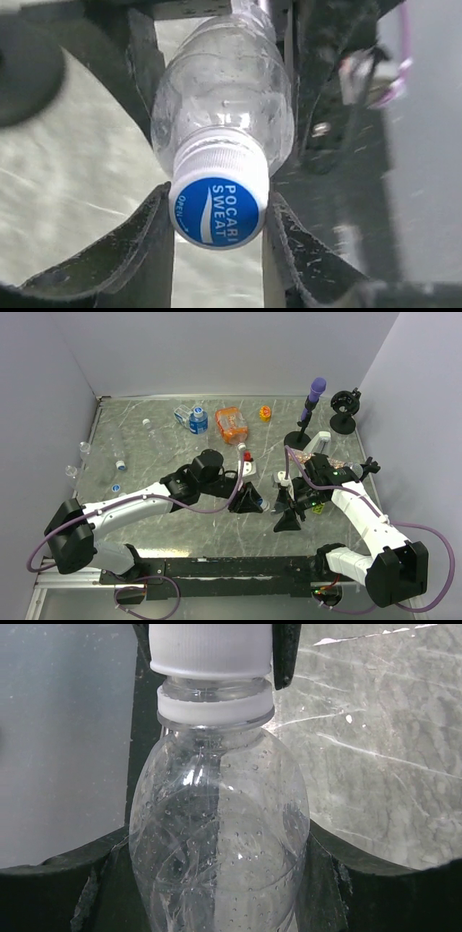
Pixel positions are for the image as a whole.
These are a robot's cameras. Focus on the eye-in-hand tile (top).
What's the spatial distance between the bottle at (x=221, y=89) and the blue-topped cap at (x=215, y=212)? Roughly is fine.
Roughly 5cm.

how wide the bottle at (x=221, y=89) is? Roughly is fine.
Maybe 6cm.

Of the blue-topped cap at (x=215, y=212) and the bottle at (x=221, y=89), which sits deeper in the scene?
It would be the bottle.

